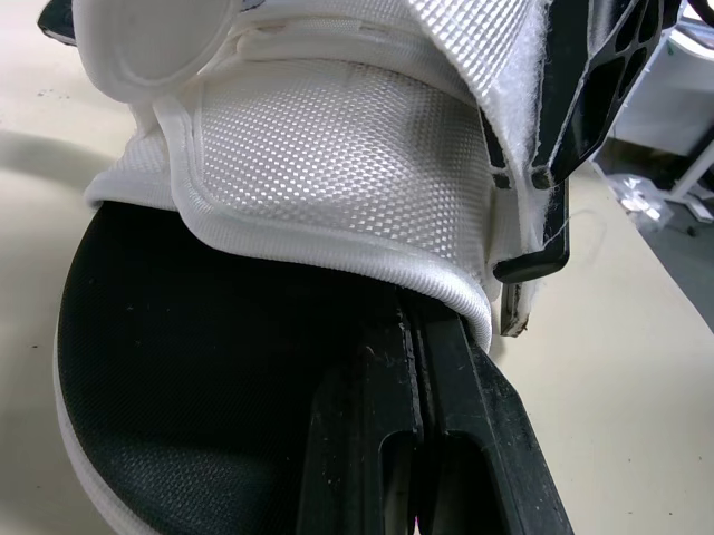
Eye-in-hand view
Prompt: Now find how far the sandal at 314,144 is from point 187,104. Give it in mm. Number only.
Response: 35

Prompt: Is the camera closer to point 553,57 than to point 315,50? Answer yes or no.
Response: Yes.

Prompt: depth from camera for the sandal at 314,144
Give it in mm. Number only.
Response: 81

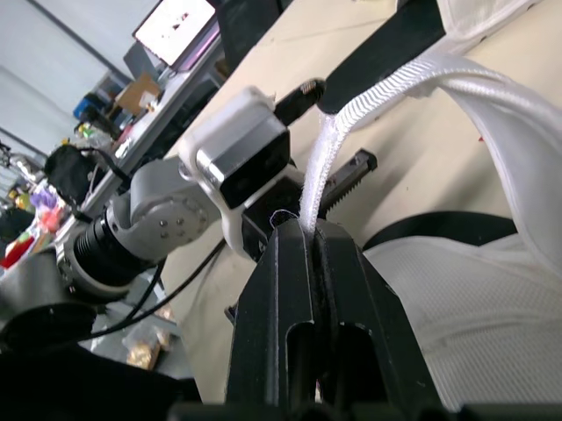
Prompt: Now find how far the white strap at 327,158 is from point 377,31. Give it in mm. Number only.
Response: 337

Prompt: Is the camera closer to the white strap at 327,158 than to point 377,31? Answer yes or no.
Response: Yes.

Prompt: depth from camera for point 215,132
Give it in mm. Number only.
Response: 151

